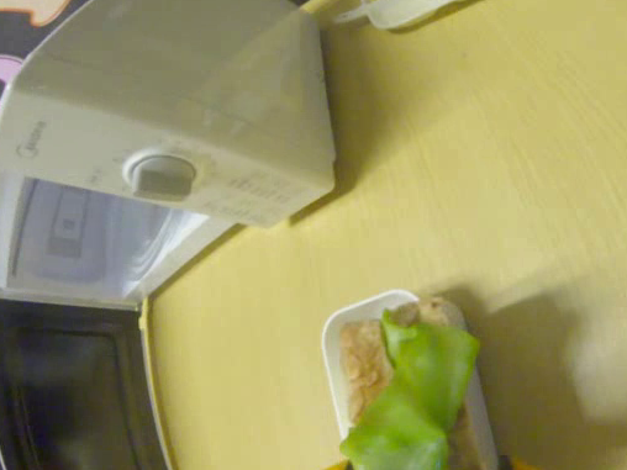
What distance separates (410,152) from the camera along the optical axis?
28.0cm

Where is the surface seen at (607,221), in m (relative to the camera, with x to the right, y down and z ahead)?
(0.153, -0.016, 0.171)

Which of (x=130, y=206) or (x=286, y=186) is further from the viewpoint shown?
(x=130, y=206)

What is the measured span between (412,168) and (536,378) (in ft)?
0.585

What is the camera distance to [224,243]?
428 mm

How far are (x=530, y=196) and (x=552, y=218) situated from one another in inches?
0.84

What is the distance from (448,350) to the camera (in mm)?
108

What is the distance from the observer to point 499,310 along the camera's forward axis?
0.203m

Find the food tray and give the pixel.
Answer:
(331, 347)

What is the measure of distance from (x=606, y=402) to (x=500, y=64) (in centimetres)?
26.3

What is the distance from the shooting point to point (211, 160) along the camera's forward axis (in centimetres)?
24.1

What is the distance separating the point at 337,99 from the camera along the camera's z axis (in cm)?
35.5

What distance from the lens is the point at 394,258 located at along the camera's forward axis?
265 mm

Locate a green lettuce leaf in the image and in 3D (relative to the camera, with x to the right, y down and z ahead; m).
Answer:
[409,458], at (0.023, 0.068, 0.090)

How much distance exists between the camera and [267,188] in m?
0.283

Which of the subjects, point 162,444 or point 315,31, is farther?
point 162,444

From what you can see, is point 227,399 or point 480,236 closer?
point 480,236

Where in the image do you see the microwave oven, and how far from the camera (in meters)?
(172, 112), 0.203 meters

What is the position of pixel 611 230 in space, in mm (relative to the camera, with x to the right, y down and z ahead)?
(154, -10, 168)

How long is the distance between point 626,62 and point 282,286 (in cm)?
33.1
